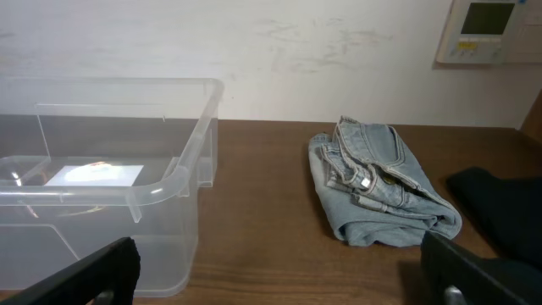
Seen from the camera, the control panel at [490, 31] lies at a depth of 53.6 centimetres.
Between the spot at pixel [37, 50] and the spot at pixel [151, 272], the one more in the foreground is the spot at pixel [151, 272].
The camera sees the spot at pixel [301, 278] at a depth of 27.6 centimetres.
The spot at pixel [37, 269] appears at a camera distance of 23.1 centimetres.
